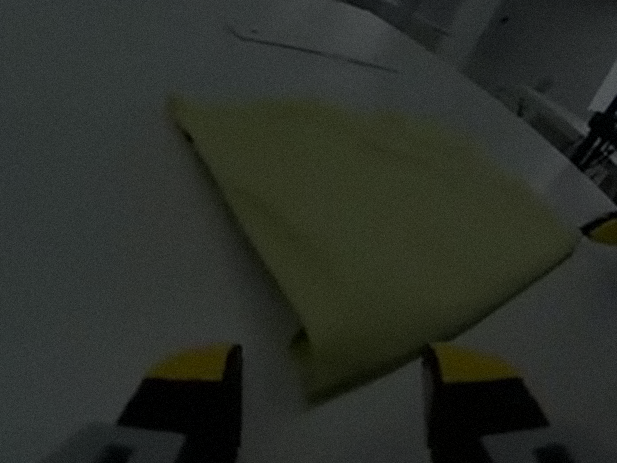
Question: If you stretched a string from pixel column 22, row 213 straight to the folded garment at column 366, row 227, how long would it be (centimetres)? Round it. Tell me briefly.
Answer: About 18 cm.

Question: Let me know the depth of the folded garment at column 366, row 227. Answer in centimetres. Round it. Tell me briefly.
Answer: About 21 cm from the camera.

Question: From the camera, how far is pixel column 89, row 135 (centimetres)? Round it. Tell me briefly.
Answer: The camera is 18 cm from pixel column 89, row 135.

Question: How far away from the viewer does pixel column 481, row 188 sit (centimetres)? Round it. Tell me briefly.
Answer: Maybe 32 cm.

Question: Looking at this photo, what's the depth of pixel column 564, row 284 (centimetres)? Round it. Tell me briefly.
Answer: Maybe 27 cm.

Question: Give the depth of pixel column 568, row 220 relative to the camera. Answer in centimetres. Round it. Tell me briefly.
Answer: The depth is 39 cm.

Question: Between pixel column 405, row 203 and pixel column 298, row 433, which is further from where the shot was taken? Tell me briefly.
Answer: It would be pixel column 405, row 203.

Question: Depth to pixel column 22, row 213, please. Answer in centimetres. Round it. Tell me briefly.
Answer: It's 13 cm away.

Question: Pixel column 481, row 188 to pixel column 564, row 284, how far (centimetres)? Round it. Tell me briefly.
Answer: 12 cm or so.

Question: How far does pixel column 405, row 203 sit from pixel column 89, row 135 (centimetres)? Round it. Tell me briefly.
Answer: About 21 cm apart.

